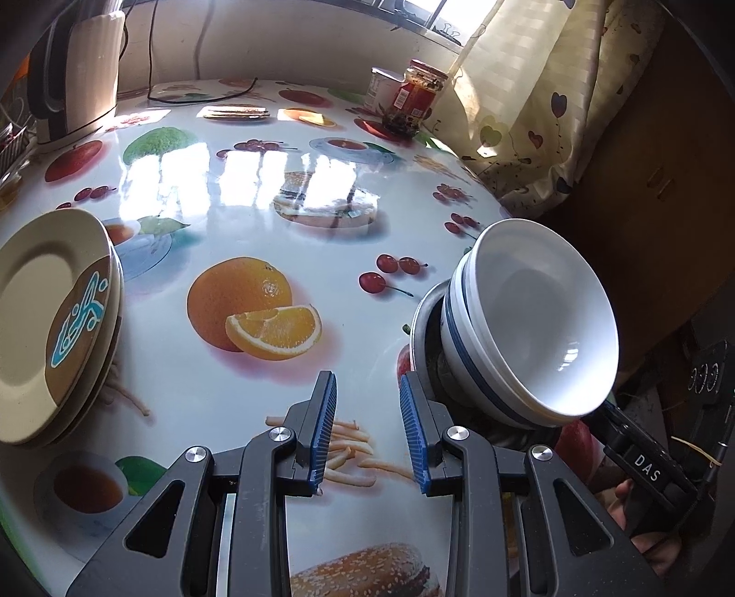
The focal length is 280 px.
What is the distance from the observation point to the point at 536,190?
538 mm

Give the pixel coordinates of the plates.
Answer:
[60,322]

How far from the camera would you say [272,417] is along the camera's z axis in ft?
0.42

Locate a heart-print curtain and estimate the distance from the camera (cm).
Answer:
[519, 106], 41.2 cm

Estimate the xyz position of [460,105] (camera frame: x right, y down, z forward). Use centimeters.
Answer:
(21.1, -44.9, 47.9)

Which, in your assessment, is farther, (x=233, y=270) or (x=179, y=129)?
(x=179, y=129)

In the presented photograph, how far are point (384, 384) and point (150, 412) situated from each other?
0.13 meters

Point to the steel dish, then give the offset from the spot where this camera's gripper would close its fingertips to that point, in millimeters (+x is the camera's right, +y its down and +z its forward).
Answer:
(421, 322), offset (29, -28, 13)

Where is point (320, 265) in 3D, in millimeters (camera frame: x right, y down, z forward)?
(-30, -29, 189)

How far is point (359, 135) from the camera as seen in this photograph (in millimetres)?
343

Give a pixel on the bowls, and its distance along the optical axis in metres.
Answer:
(533, 317), 0.155 metres

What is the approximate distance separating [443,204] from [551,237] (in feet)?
0.61

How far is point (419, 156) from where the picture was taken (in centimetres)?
37.1

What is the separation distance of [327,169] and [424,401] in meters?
0.25

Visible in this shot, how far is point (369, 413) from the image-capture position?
0.15 m

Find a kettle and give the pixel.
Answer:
[78,74]

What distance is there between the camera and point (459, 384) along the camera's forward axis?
0.12m

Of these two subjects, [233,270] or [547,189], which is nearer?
[233,270]

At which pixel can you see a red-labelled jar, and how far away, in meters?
[416, 97], 0.338 meters

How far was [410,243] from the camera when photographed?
240mm

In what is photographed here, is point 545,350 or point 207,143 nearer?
point 545,350

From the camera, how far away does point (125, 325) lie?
11.5 centimetres

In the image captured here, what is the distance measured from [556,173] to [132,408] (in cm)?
80.0
